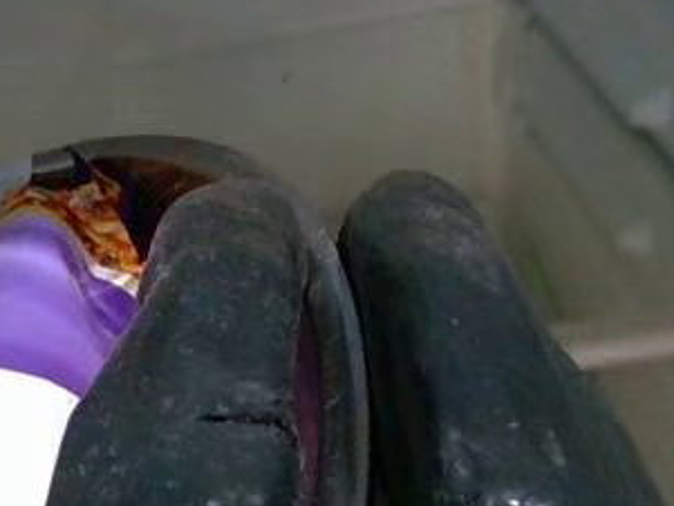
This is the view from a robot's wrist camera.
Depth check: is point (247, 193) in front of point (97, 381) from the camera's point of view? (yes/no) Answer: no
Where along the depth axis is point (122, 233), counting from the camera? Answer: 13.4 cm
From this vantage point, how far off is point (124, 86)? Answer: 44.1 cm
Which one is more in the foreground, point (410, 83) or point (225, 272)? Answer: point (225, 272)
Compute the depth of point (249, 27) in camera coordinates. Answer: 43.0 cm
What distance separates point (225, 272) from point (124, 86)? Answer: 38.9 cm
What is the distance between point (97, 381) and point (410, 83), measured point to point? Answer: 40.7 cm
